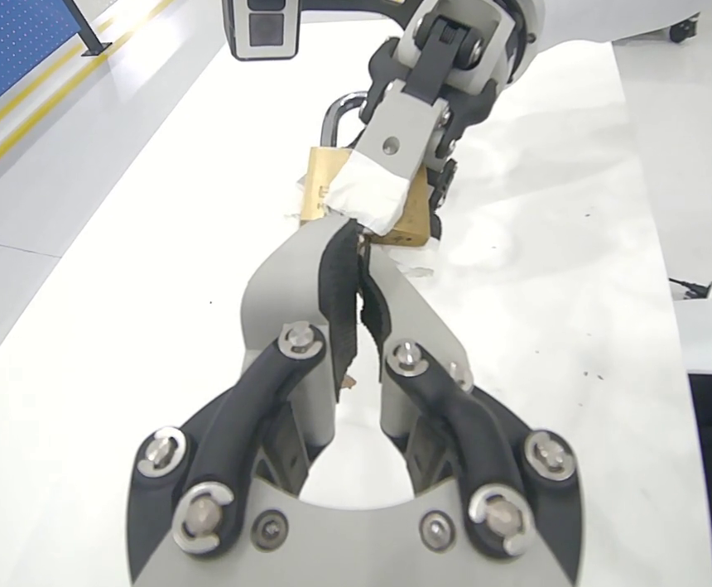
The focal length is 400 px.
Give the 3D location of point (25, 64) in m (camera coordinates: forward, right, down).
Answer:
(1.787, -1.647, -1.125)

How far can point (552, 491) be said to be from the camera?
0.228 feet

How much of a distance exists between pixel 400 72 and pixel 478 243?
0.244 meters

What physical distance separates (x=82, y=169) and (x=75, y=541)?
168.6 centimetres

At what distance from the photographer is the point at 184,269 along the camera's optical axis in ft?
1.297

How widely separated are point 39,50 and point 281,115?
224.4 cm

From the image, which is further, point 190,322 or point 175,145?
point 175,145

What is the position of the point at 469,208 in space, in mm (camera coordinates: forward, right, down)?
(377, 110, -83)

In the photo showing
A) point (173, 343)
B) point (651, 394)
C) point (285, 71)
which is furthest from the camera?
point (285, 71)

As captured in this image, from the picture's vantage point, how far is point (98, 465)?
310 millimetres

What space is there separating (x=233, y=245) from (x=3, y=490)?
0.272 meters

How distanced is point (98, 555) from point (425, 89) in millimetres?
353

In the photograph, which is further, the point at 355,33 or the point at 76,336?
the point at 355,33

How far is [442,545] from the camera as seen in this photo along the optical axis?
6.0 centimetres

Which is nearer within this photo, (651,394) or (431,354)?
(431,354)

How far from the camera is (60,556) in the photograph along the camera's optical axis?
281 millimetres

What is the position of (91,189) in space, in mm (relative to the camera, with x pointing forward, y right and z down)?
(1468, -1011, -395)

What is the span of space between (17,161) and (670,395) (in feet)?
7.469

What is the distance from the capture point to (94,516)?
292 mm

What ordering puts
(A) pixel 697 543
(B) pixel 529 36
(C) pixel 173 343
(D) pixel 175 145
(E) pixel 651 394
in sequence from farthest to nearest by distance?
(D) pixel 175 145, (C) pixel 173 343, (E) pixel 651 394, (A) pixel 697 543, (B) pixel 529 36

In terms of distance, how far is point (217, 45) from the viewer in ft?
6.289

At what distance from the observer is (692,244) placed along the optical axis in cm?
99.6

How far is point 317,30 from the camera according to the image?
0.599 m
